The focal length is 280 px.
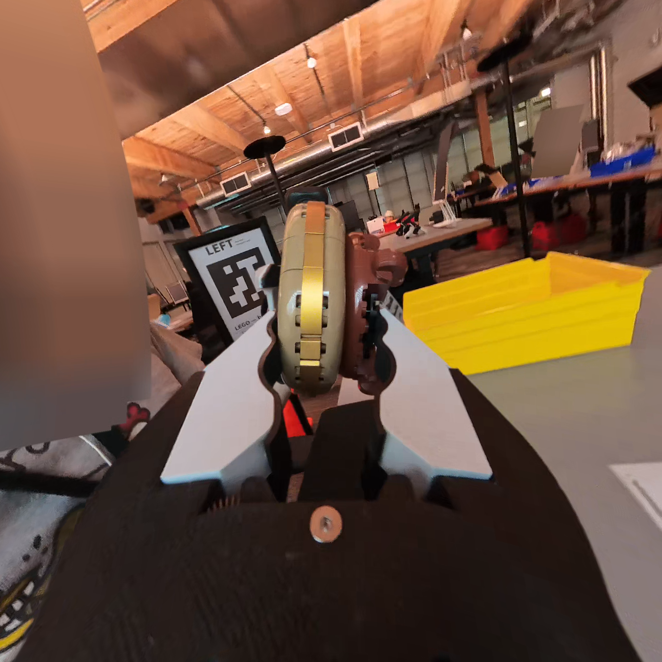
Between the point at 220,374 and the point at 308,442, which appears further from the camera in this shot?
the point at 308,442

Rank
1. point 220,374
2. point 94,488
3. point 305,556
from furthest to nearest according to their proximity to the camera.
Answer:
point 94,488 > point 220,374 > point 305,556

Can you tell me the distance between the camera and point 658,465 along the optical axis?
0.233m

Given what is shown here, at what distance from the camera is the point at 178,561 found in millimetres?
46

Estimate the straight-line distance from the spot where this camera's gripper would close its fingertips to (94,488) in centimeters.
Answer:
21.2

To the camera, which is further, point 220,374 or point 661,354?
point 661,354

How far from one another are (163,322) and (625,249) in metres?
4.223

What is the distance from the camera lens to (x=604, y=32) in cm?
482.9

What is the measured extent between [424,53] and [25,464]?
673.5cm

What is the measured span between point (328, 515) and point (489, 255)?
14.900ft

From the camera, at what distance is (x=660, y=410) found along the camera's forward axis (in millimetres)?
276

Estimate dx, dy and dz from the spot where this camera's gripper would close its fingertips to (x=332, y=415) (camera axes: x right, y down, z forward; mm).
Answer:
(3, 141, 263)

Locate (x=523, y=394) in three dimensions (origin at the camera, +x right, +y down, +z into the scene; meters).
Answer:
(0.247, 0.082, 0.357)

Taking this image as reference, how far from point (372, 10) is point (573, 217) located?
3673mm

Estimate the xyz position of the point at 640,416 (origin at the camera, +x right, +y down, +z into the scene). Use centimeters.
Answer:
(30.9, 8.5, 27.8)

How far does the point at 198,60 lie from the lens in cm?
232.5

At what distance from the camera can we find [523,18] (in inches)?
185.65

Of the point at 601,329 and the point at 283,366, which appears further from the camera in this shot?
the point at 601,329

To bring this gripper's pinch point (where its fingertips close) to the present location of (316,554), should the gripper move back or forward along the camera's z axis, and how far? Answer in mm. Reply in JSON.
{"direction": "back", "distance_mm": 107}

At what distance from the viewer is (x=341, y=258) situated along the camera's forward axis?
0.114 metres

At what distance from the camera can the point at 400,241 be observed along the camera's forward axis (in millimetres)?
1850

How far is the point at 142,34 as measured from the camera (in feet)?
7.453

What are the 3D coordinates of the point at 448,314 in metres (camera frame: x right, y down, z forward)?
(0.247, -0.035, 0.585)

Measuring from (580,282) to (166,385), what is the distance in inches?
24.35

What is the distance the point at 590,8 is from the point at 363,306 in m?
7.023

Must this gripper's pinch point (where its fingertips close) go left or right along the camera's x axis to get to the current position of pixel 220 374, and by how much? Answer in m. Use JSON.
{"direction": "left", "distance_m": 0.034}

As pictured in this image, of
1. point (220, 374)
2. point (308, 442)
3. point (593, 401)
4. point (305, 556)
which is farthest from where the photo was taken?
point (308, 442)
